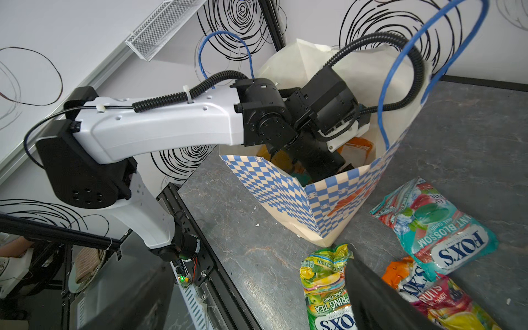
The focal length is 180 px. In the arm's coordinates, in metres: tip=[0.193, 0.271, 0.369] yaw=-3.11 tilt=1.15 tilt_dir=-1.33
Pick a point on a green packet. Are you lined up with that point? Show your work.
Green packet: at (325, 285)
Going straight down, the gripper lands at: (333, 295)
Error right in the image: about -0.009 m
Error up in the image: about 0.014 m
Image right, in the arm's axes = (cos(yaw), sin(yaw)) = (cos(-3.11), sin(-3.11)) = (-1.000, -0.032)
Image up, in the arm's axes = (-sin(yaw), cos(yaw)) = (0.032, -1.000)
Move = error right * image right + error up * image up = -0.009 * (-1.000, -0.032) + 0.014 * (0.032, -1.000) = (0.009, -0.014) m
New position = tip + move = (0.193, 0.271) + (0.009, -0.014) = (0.202, 0.257) m
Distance to move = sqrt(0.009^2 + (-0.014)^2) = 0.017 m
Lined up (within 0.02 m)? 0.017 < 0.02, so yes
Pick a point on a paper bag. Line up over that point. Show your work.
Paper bag: at (311, 197)
Going straight down, the gripper lands at: (333, 295)
Error right in the image: about 0.022 m, ignoring height (the point only appears left of the landing spot because of the viewpoint)
Error up in the image: about 0.081 m
Image right, in the arm's axes = (cos(yaw), sin(yaw)) = (cos(-3.11), sin(-3.11)) = (-1.000, -0.032)
Image up, in the arm's axes = (-sin(yaw), cos(yaw)) = (0.032, -1.000)
Move = error right * image right + error up * image up = 0.022 * (-1.000, -0.032) + 0.081 * (0.032, -1.000) = (-0.019, -0.082) m
New position = tip + move = (0.193, 0.271) + (-0.019, -0.082) = (0.174, 0.189) m
Distance to move = sqrt((-0.019)^2 + (-0.082)^2) = 0.084 m
Lined up before moving (within 0.02 m)? 0.084 >= 0.02, so no
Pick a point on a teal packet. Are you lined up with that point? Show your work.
Teal packet: at (437, 228)
Going straight down, the gripper lands at: (333, 295)
Error right in the image: about 0.189 m
Error up in the image: about 0.081 m
Image right, in the arm's axes = (cos(yaw), sin(yaw)) = (cos(-3.11), sin(-3.11)) = (-1.000, -0.032)
Image up, in the arm's axes = (-sin(yaw), cos(yaw)) = (0.032, -1.000)
Move = error right * image right + error up * image up = 0.189 * (-1.000, -0.032) + 0.081 * (0.032, -1.000) = (-0.186, -0.087) m
New position = tip + move = (0.193, 0.271) + (-0.186, -0.087) = (0.007, 0.184) m
Distance to move = sqrt((-0.186)^2 + (-0.087)^2) = 0.205 m
Lined up (within 0.02 m)? 0.205 >= 0.02, so no
